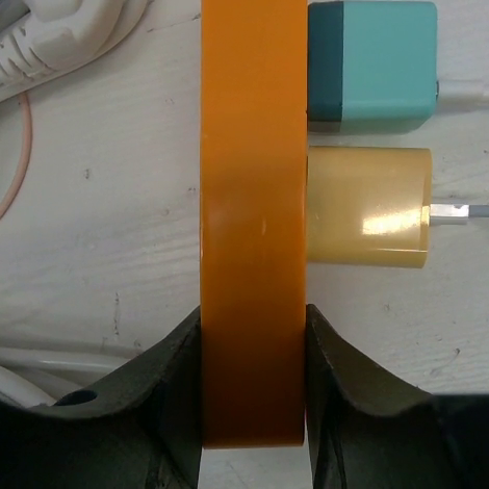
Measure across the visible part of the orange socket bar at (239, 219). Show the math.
Actual span ~ 3.1 cm
Edge pixels: (200, 219), (305, 219)
Apparent span = 305 - 200 = 105 px
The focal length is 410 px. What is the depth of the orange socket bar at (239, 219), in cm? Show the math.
Depth = focal length * actual span / apparent span = 410 * 3.1 / 105 = 12.1 cm
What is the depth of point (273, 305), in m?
0.118
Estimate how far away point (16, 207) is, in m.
0.166
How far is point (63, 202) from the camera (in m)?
0.166
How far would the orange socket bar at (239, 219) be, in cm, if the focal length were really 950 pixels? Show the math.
Depth = focal length * actual span / apparent span = 950 * 3.1 / 105 = 28.0 cm
